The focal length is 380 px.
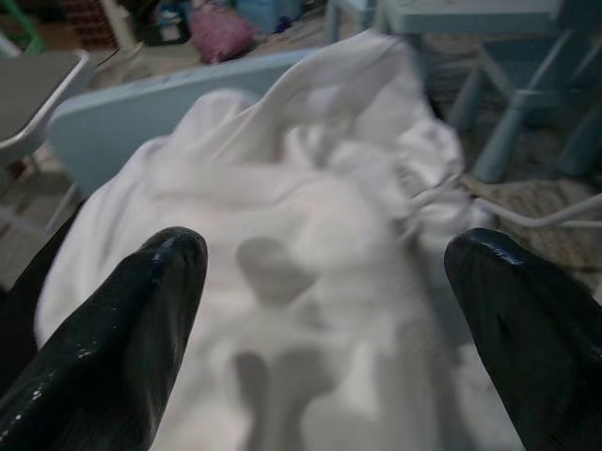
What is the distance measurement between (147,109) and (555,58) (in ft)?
3.073

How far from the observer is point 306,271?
157mm

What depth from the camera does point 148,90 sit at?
32.5 cm

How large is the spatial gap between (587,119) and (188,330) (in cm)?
124.2

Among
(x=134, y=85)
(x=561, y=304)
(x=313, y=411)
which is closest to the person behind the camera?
(x=561, y=304)

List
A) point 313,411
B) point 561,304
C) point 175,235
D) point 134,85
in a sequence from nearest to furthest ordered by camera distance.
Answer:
point 561,304 < point 175,235 < point 313,411 < point 134,85

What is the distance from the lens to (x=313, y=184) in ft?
0.651

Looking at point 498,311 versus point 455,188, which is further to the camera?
point 455,188

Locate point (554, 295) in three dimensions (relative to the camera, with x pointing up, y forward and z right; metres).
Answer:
(-0.012, 0.067, 0.044)

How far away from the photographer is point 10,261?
107.0 centimetres

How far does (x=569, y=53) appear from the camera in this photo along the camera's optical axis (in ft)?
2.826

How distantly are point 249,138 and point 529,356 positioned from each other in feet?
0.549

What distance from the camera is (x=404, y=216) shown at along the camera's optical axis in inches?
8.14

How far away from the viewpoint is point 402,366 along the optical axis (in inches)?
5.59

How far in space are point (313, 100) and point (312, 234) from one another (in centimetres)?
10.7

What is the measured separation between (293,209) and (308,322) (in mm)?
57

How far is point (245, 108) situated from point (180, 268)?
0.505 feet

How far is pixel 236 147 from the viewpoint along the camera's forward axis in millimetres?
201

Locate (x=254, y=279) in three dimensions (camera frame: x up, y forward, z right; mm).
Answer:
(-22, 157, -21)

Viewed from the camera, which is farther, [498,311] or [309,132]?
[309,132]

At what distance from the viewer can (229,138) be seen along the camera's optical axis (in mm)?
205

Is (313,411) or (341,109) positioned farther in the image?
(341,109)

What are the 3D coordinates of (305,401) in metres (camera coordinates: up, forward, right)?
(-0.065, 0.139, 0.000)
